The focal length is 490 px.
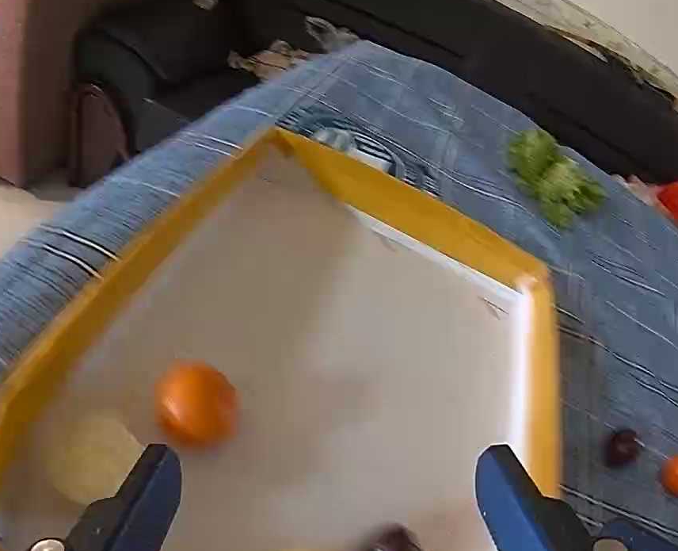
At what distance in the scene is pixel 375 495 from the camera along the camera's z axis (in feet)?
0.69

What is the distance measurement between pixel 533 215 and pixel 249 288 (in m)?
0.33

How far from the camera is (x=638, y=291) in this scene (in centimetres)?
45.9

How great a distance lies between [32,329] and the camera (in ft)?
0.65

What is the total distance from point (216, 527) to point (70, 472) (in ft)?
0.21

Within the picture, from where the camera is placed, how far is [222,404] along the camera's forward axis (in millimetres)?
194

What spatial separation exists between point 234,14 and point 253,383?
4.991ft

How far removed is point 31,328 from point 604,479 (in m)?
0.35

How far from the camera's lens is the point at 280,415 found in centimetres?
22.4

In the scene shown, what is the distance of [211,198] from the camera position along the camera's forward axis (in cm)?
28.1

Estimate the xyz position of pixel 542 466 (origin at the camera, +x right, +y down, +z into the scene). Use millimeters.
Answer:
(105, 95, 220)

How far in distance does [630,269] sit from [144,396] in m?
0.52

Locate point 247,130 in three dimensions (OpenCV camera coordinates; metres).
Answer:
(-0.075, -0.121, 0.387)

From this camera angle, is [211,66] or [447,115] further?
[211,66]

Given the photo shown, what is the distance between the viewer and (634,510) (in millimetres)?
255

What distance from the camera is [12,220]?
1.18 metres

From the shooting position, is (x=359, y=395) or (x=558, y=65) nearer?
(x=359, y=395)

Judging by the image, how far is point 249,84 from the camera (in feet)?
4.21

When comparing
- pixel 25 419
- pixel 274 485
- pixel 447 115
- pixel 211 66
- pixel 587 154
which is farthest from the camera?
pixel 587 154

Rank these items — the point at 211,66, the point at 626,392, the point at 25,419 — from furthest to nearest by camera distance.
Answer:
1. the point at 211,66
2. the point at 626,392
3. the point at 25,419

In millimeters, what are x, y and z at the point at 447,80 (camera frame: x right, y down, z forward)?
(157, -286, 660)

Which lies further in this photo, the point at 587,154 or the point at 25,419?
the point at 587,154

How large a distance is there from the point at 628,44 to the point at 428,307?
1.66 m
